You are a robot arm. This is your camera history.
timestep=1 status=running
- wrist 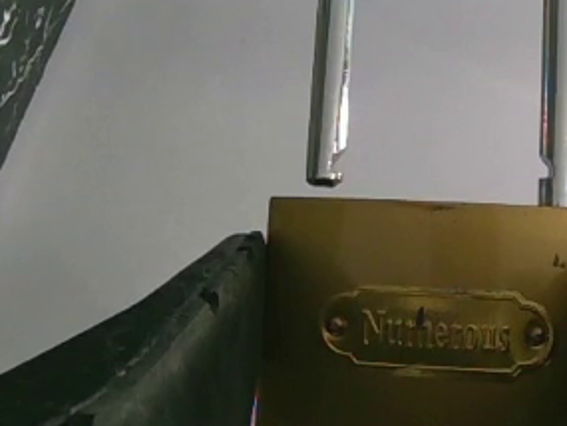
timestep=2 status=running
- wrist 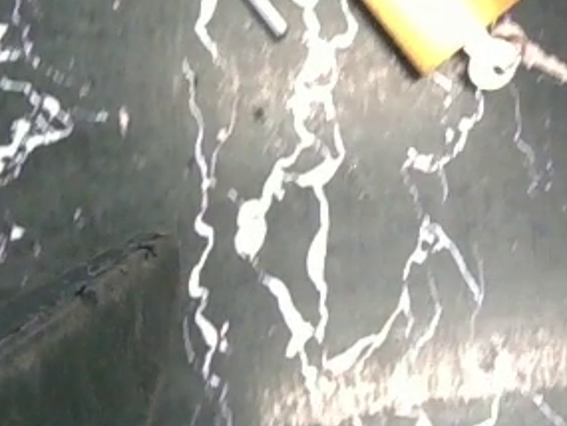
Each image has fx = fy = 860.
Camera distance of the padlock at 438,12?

Approx. 33.5 cm

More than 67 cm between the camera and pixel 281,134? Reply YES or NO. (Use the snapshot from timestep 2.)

NO

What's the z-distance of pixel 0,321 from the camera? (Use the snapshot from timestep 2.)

Approx. 11.2 cm

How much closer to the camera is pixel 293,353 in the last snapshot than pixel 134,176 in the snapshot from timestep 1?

51.1 cm

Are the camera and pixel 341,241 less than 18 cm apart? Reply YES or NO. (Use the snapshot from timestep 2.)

NO

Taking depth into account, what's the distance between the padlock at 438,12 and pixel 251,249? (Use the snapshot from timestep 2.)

Approx. 12.0 cm

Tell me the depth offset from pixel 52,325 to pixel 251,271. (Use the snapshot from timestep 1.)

Approx. -73.0 cm

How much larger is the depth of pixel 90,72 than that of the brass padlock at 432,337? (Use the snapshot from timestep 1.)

Approx. 73.1 cm

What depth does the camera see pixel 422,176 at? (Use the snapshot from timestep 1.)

Approx. 83.2 cm

